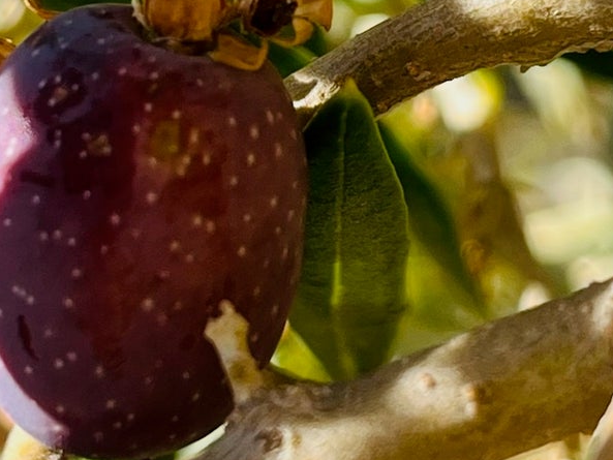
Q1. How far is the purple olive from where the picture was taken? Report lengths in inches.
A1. Maybe 4.4 inches.

